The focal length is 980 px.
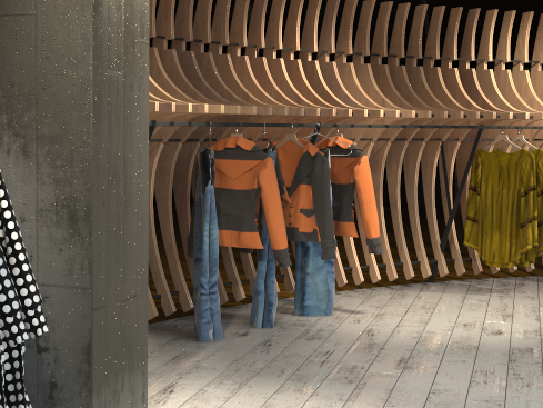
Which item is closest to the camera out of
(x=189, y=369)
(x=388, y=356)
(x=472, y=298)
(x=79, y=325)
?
(x=79, y=325)

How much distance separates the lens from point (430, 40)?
29.9 feet

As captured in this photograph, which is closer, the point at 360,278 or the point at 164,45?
the point at 164,45

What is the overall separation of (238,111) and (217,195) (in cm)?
66

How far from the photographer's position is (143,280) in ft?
14.9

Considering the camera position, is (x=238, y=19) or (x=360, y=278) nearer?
(x=238, y=19)

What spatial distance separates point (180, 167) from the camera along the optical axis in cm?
733

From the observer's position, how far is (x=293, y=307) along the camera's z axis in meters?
7.78

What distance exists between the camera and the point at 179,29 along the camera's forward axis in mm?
7268

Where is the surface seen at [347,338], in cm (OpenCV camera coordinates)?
(50, 90, 668)

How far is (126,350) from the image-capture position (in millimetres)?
4368

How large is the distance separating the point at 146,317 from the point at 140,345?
14 cm

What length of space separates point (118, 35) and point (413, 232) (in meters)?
5.37

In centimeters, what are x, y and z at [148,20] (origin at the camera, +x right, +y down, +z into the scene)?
(-57, -84, 450)

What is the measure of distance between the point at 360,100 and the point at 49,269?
481 cm

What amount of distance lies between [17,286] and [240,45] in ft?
13.9

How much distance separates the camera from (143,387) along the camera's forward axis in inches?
181

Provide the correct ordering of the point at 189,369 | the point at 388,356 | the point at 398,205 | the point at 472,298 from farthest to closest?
the point at 398,205, the point at 472,298, the point at 388,356, the point at 189,369

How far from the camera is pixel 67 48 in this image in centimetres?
395

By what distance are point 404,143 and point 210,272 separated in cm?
301

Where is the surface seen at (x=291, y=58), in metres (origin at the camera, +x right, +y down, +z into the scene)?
(0.16, -1.20, 8.16)

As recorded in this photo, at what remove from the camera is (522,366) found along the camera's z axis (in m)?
6.02

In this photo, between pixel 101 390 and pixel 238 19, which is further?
pixel 238 19
